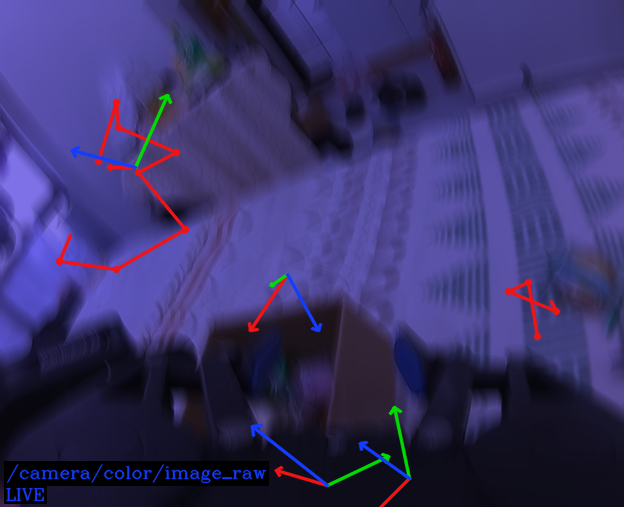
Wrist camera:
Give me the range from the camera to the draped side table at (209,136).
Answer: Along the camera's viewing axis, the draped side table at (209,136) is 81.5 cm out.
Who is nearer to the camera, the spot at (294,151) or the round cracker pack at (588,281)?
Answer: Looking at the spot at (294,151) and the round cracker pack at (588,281), the camera sits closer to the round cracker pack at (588,281).
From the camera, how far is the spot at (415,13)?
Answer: The range from the camera to the spot at (415,13) is 191.3 cm.
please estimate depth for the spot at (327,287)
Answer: The spot at (327,287) sits 41.0 cm from the camera.
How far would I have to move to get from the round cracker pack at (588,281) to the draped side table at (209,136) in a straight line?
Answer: The estimated distance from the draped side table at (209,136) to the round cracker pack at (588,281) is 84.7 cm.
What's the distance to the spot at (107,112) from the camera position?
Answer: In camera coordinates, the spot at (107,112) has a depth of 146.2 cm.
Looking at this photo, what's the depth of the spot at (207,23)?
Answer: The spot at (207,23) lies at roughly 257.8 cm from the camera.
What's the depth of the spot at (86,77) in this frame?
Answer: The depth of the spot at (86,77) is 134.1 cm.
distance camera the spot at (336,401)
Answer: The distance from the camera to the spot at (336,401) comes out to 18.5 cm.
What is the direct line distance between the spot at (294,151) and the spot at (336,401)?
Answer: The 3D distance between the spot at (294,151) and the spot at (336,401) comes to 83.5 cm.
